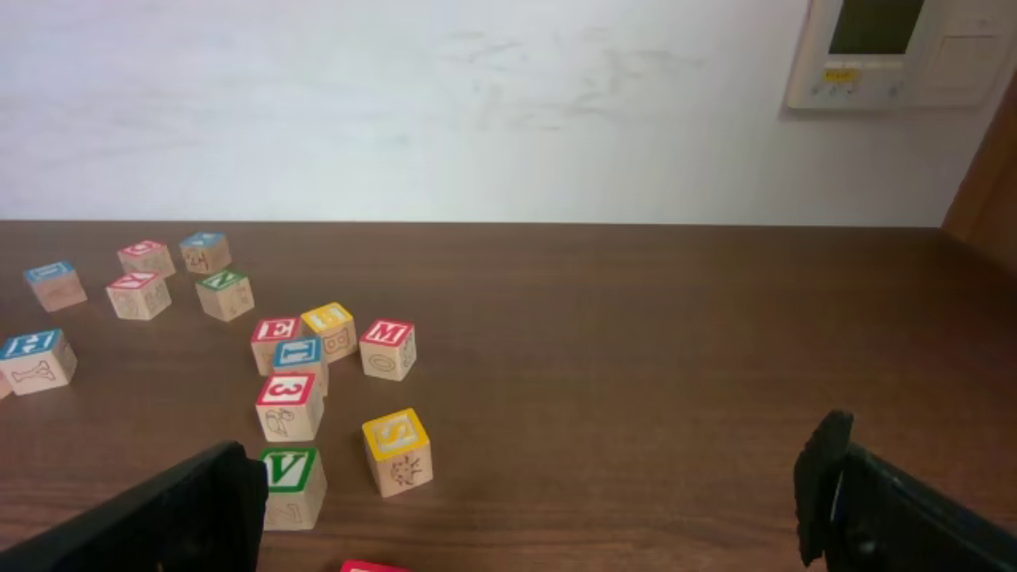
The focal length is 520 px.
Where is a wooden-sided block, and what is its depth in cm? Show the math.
Location: (297, 485)
Opposite edges: (293, 448), (293, 529)
Size in the image = 529 − 448 = 81 px
True size ≈ 4.1 cm
Depth = focal length × true size / size in the image = 520 × 4.1 / 81 = 26.3 cm
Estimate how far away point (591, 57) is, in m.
0.537
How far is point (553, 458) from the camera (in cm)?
31.4
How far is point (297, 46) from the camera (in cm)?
52.6
